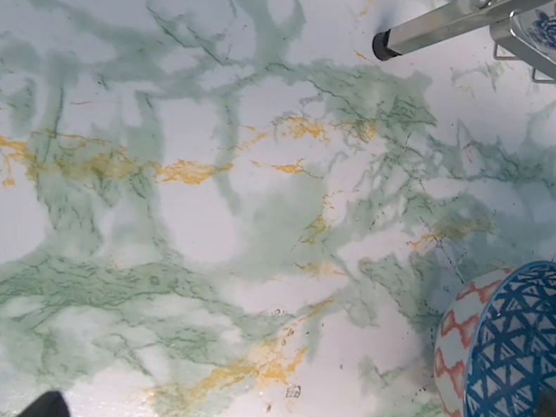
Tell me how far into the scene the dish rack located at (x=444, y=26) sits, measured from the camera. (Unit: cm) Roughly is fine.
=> 23
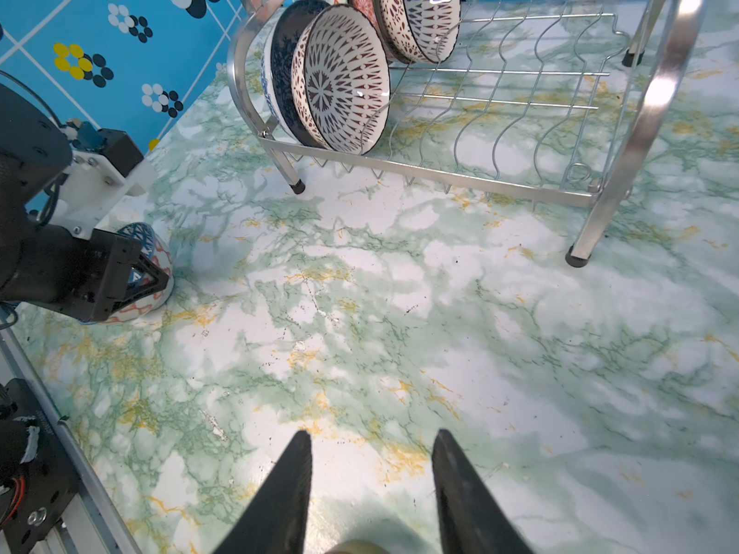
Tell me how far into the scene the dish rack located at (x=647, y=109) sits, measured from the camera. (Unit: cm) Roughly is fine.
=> 16
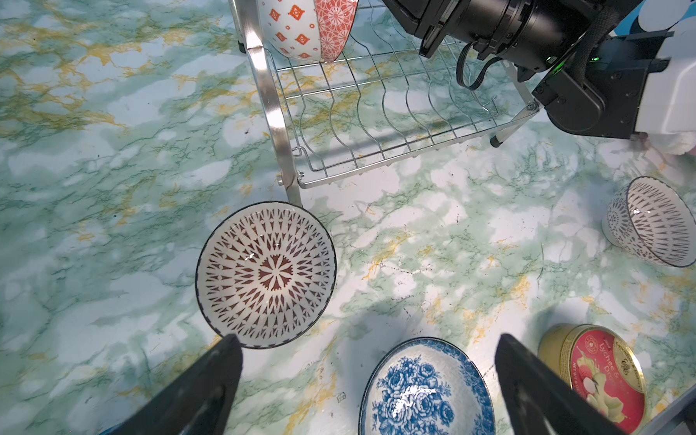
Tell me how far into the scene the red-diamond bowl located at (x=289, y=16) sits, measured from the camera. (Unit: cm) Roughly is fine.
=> 23
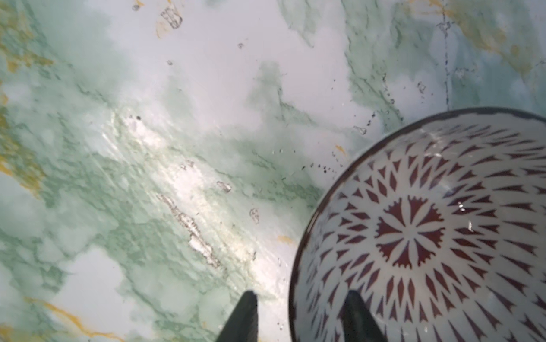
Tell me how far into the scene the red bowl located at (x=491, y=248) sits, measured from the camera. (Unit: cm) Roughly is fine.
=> 13
